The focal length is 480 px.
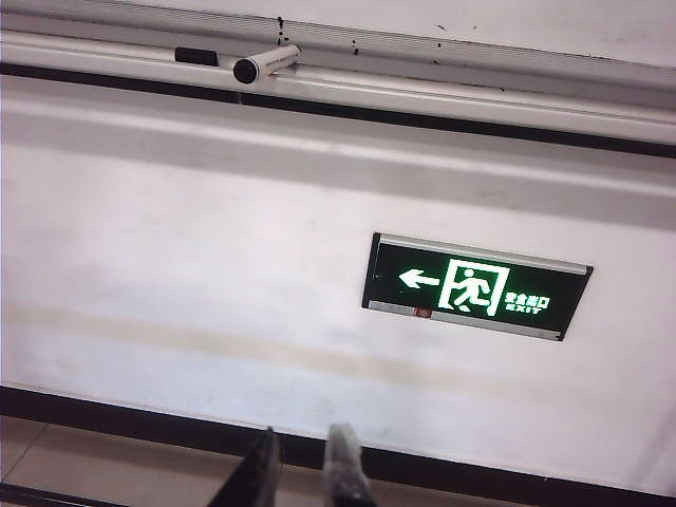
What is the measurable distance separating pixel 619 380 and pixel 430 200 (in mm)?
521

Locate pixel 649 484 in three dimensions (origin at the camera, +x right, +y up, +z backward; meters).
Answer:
(0.671, -0.511, -1.054)

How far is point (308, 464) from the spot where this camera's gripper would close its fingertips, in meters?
1.188

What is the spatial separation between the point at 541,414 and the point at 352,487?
1.038 m

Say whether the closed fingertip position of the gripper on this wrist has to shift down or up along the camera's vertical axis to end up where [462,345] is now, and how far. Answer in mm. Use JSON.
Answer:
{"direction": "down", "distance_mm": 143}

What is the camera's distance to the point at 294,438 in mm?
1138

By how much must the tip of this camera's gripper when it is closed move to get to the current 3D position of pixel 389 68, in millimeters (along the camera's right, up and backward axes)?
(47, 193, -312)

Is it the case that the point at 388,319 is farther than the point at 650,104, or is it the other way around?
the point at 388,319

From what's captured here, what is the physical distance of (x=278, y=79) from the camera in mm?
359

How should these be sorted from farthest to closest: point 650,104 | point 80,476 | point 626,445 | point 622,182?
1. point 80,476
2. point 626,445
3. point 622,182
4. point 650,104

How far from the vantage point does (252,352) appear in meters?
1.008

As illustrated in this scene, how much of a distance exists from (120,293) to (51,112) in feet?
1.192

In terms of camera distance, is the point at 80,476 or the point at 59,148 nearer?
the point at 59,148

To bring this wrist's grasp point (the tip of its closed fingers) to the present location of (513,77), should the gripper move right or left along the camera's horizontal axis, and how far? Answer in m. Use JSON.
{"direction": "right", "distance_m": 0.149}

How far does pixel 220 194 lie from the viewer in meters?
0.826

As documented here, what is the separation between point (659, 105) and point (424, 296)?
0.534m

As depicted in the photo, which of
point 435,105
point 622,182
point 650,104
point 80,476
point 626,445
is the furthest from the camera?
point 80,476

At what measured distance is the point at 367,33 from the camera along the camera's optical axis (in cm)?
39.7

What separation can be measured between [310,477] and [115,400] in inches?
19.74

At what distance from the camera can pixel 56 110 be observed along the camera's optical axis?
776 mm

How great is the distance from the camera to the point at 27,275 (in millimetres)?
977

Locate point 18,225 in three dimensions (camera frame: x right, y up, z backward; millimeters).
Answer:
(-617, 50, -914)

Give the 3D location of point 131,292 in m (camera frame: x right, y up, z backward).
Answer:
(-0.425, -0.080, -0.965)

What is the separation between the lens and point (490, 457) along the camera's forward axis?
1.082 m

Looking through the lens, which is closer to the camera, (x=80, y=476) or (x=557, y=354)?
(x=557, y=354)

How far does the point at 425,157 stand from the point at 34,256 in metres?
0.778

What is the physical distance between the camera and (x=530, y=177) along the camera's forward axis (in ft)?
2.419
